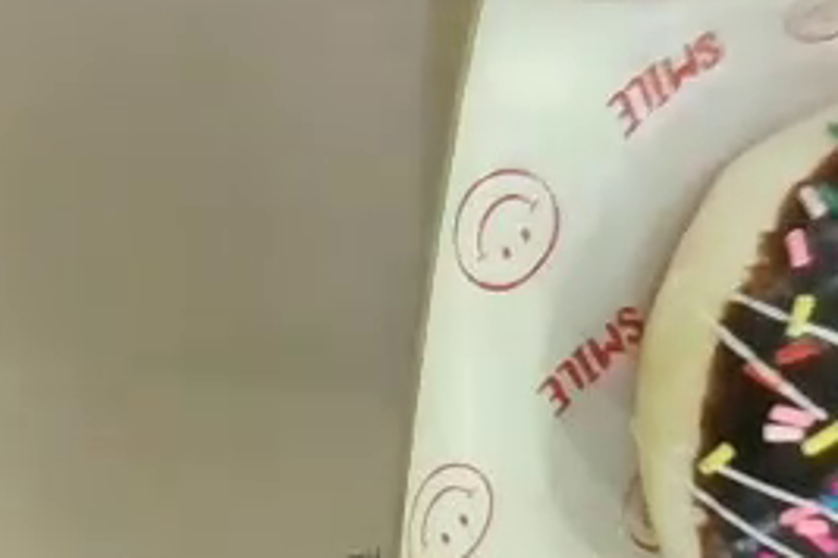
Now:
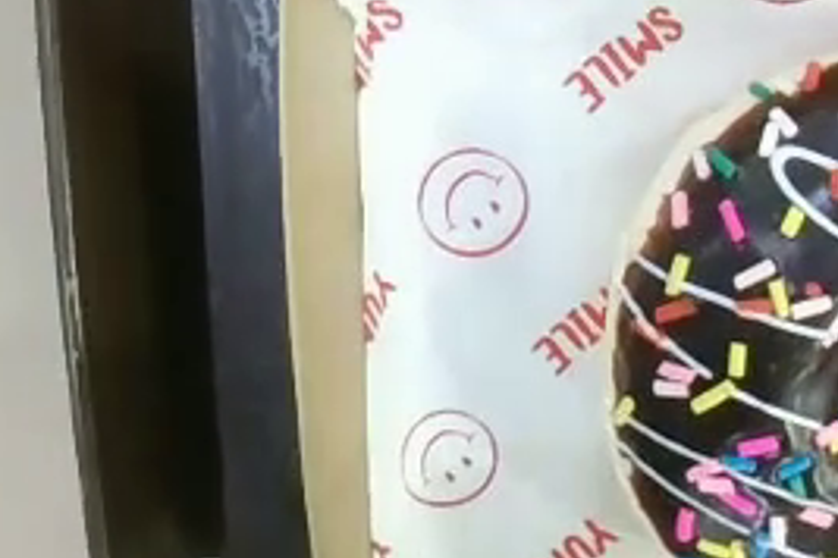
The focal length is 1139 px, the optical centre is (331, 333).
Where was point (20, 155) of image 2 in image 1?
out of view
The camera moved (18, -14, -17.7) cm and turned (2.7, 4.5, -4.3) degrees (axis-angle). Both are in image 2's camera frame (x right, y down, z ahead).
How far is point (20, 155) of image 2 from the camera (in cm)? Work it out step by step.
Same point in image 1: out of view, so can't triangulate
Depth: about 42.5 cm
